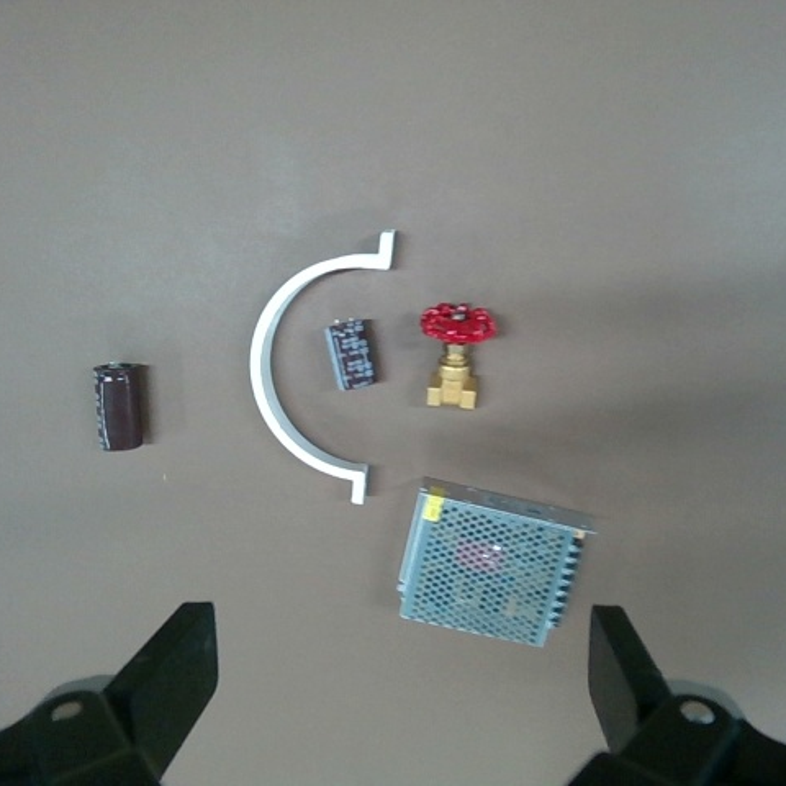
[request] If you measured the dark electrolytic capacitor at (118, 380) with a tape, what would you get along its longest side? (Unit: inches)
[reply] Approx. 2.5 inches
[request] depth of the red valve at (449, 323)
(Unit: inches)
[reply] Approx. 17.0 inches
